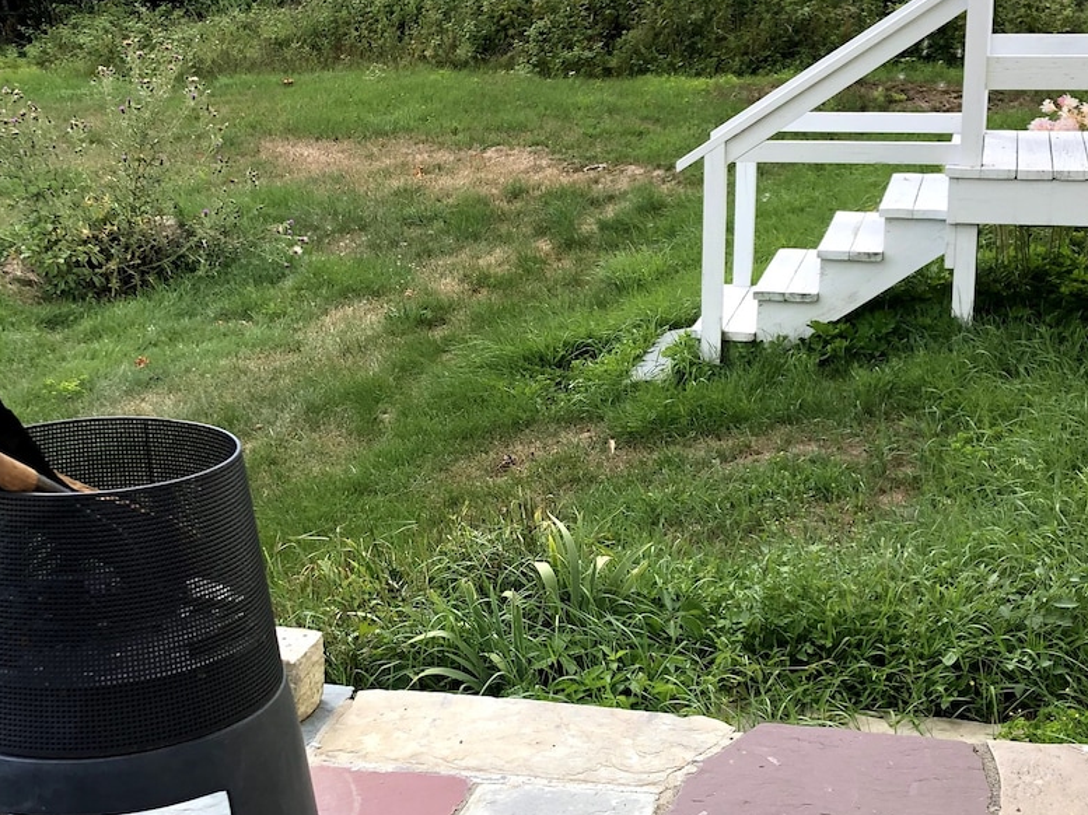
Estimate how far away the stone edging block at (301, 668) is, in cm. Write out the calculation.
Edges: (284, 626), (304, 720)
True size ≈ 19.9 cm
Apparent size = √((304 - 284)² + (720 - 626)²) = 96 px
Focal length ≈ 1610 px
Distance = focal length × true size / apparent size = 1610 × 19.9 / 96 = 333.7 cm
